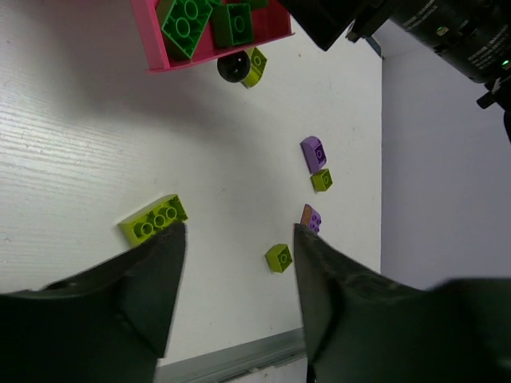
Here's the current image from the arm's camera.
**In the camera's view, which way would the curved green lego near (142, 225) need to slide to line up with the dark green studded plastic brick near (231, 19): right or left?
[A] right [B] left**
A

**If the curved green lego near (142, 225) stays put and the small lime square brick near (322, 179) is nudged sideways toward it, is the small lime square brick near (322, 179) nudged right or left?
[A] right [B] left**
B

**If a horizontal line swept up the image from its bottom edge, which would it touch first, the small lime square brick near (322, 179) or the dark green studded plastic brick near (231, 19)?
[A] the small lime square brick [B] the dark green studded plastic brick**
A

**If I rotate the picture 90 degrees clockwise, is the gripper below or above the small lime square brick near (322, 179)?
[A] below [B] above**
B

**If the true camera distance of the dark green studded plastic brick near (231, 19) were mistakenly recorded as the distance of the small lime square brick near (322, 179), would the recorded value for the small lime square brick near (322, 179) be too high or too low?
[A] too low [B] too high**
A

